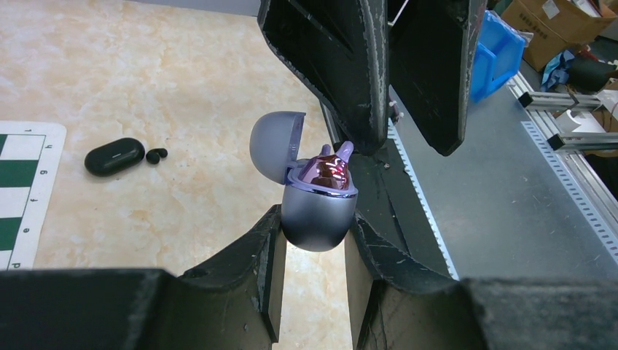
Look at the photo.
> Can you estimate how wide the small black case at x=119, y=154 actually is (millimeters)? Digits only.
36
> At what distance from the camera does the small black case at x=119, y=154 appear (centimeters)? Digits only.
38.3
